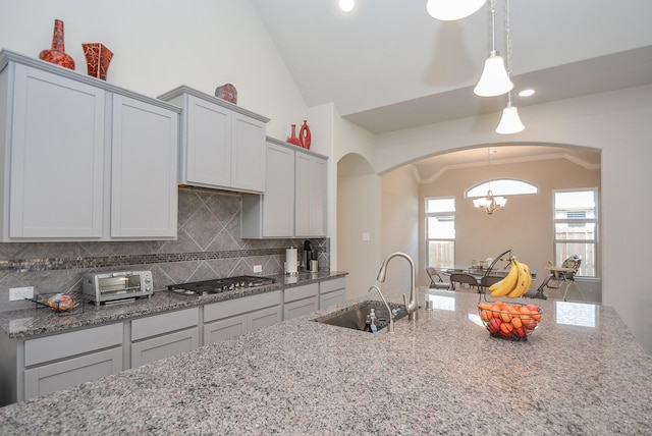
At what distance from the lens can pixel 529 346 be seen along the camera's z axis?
1408 mm

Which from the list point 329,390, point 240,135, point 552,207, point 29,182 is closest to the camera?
point 329,390

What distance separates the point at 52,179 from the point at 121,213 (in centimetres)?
43

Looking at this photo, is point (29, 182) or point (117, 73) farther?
point (117, 73)

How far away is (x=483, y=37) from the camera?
125 inches

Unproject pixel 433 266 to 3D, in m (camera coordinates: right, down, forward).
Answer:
(2.57, 1.16, 8.27)

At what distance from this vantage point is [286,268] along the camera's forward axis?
390 centimetres

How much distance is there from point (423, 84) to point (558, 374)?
3313mm

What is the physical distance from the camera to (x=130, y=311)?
6.84ft

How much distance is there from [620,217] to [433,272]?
3184 mm

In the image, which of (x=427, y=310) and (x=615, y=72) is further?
(x=615, y=72)

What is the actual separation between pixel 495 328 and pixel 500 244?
6.62 meters

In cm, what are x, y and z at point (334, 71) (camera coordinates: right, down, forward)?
(10, -172, 407)

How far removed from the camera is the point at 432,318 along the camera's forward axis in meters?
1.85

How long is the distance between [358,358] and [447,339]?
1.54ft

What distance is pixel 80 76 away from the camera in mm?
2117

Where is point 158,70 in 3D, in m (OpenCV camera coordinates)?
(-1.43, -1.25, 2.94)

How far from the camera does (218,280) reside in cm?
323

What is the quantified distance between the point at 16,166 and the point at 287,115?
2897 mm

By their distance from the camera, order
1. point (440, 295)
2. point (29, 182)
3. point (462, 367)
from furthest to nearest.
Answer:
point (440, 295) > point (29, 182) > point (462, 367)

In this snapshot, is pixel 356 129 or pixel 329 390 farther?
pixel 356 129

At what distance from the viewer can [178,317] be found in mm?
2350

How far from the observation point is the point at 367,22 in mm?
3486
